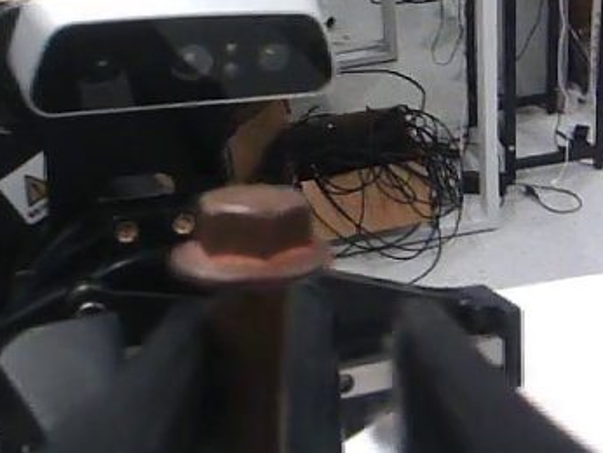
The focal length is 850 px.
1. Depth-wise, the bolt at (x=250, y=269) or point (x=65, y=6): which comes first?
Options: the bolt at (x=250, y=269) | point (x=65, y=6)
the bolt at (x=250, y=269)
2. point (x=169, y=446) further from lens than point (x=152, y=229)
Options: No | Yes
No
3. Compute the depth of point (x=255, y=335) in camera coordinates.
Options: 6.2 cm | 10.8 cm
10.8 cm
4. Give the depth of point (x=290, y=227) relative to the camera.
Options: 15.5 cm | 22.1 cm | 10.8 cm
10.8 cm
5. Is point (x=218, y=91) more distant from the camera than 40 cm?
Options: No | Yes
No
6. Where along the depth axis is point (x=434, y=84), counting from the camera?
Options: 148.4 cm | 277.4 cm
277.4 cm
